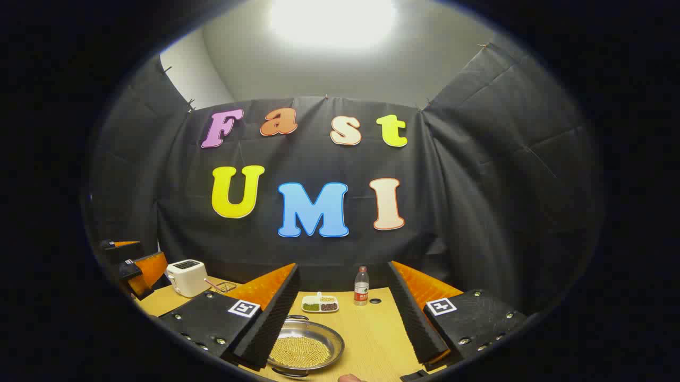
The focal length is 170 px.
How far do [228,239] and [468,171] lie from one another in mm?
1302

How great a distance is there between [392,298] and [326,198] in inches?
25.41

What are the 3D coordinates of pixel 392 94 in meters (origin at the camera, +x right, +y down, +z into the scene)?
(0.687, -1.525, 1.816)

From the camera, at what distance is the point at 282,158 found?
846mm

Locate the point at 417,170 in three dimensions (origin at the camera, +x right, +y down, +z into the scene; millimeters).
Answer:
(437, -163, 891)

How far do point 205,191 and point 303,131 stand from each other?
0.708 metres

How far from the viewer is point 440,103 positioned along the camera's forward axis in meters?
0.824

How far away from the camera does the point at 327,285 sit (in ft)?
2.494

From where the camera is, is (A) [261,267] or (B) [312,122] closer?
(A) [261,267]

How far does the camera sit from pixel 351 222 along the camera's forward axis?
0.823 meters

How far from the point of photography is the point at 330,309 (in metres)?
0.559

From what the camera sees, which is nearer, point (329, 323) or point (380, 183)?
point (329, 323)

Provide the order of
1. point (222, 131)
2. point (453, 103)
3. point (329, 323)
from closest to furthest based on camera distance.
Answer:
1. point (329, 323)
2. point (453, 103)
3. point (222, 131)

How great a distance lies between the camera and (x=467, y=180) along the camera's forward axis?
659 mm

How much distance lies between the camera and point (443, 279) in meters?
0.698

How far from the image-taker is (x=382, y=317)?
1.602ft

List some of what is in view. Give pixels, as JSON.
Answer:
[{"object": "wire rack", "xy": [226, 287]}, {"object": "water bottle", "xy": [360, 286]}, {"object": "shallow steel pot", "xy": [303, 348]}, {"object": "wooden table", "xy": [372, 333]}, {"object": "white toaster", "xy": [186, 277]}]

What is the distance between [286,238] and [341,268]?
325 millimetres
